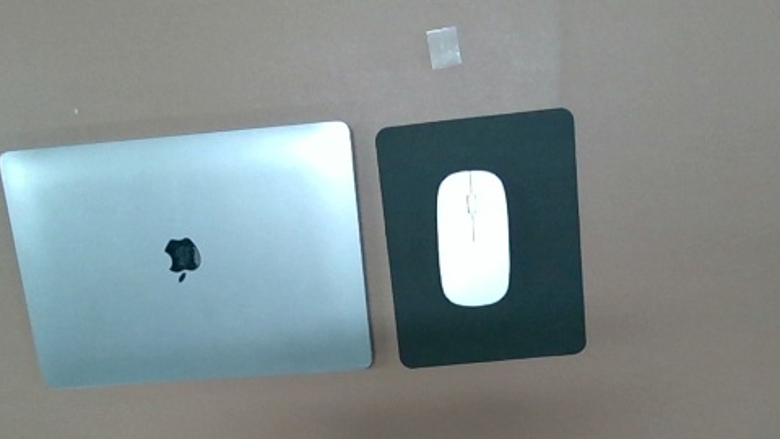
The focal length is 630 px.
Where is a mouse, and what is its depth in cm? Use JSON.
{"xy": [473, 239], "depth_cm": 53.7}
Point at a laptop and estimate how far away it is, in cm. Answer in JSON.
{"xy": [186, 256], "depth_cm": 54.3}
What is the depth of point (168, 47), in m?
0.518
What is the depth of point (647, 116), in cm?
51.1
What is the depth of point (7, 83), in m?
0.530
